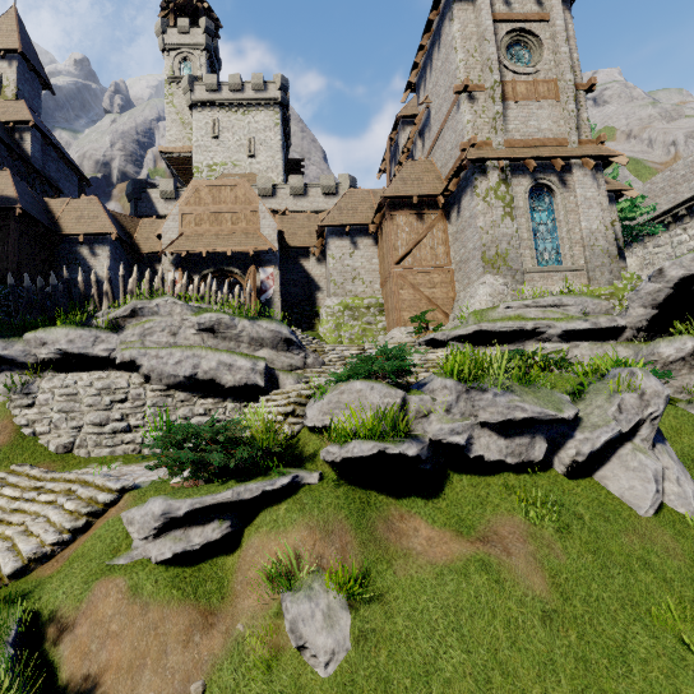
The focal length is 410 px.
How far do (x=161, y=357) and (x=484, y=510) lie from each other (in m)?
10.3

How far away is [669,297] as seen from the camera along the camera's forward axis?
45.3 ft

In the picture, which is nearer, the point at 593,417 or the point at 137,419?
the point at 593,417

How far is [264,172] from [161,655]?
46.0 metres

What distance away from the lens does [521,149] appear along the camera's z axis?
1835cm

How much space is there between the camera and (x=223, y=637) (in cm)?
592

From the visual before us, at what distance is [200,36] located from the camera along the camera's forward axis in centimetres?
4844

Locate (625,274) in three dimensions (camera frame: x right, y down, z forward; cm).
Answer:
(1398, -362, 2132)

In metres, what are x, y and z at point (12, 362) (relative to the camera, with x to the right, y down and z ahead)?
(-10.67, 0.51, 12.45)

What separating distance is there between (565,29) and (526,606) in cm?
2448

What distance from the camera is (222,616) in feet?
20.2

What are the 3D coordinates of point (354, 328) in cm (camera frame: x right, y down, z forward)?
(33, -99, 2202)

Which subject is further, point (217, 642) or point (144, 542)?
point (144, 542)

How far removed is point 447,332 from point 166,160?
44096 millimetres

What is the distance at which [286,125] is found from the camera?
164 feet

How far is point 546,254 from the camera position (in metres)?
18.2

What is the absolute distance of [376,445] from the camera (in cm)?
718

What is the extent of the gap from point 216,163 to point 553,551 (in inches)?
1866

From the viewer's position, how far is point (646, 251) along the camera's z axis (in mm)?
29594

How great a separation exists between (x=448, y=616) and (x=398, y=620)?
0.75 m

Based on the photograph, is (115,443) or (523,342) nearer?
(115,443)

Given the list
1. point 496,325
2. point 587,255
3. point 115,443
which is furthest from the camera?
point 587,255

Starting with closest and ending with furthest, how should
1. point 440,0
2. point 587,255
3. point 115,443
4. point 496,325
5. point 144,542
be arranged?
point 144,542
point 115,443
point 496,325
point 587,255
point 440,0
